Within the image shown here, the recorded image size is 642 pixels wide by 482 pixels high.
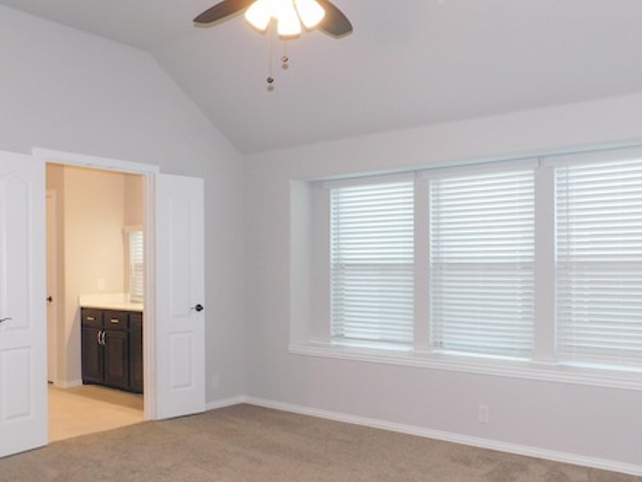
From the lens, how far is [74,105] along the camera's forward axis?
15.7 feet

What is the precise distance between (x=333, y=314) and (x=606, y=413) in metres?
2.56

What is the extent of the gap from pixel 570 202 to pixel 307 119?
7.32 ft

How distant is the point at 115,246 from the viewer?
701cm

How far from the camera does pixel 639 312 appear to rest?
3.91 m

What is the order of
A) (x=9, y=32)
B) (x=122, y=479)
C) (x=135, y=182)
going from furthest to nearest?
(x=135, y=182)
(x=9, y=32)
(x=122, y=479)

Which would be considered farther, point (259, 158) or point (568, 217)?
point (259, 158)

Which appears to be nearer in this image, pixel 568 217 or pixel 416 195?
pixel 568 217

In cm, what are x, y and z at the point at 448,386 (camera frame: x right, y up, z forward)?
(97, -112, 449)

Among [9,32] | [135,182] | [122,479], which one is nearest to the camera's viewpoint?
[122,479]

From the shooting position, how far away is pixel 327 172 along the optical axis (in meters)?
5.32

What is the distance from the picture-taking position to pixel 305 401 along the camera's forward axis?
5.37 m

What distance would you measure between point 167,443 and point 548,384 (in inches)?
110

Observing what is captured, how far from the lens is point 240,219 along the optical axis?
5.92m

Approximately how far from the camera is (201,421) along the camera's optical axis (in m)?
5.07

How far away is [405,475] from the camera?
369 centimetres

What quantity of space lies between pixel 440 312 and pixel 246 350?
80.9 inches

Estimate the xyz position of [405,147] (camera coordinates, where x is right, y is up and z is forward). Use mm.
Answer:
(680, 742, 4800)

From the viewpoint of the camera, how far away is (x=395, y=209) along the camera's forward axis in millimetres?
5173

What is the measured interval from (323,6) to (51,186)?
4965mm

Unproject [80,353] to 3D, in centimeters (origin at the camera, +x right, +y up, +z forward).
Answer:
(-265, -125, 665)

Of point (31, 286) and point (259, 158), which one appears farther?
point (259, 158)

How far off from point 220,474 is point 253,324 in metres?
2.16
